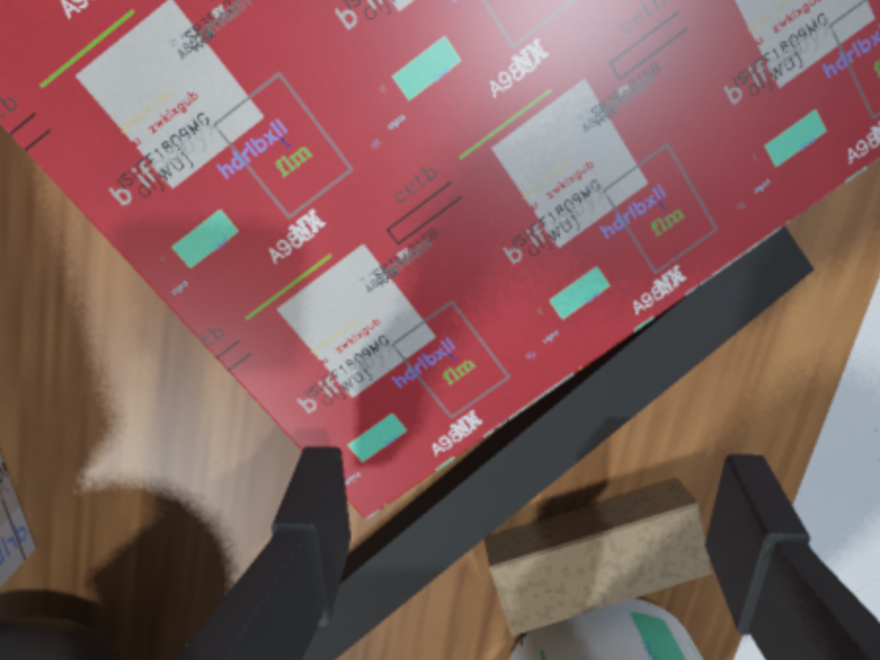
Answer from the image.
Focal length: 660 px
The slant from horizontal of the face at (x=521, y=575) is 0°.
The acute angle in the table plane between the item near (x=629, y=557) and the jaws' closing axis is 16°.
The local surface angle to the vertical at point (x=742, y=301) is 90°.
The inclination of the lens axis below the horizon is 74°.
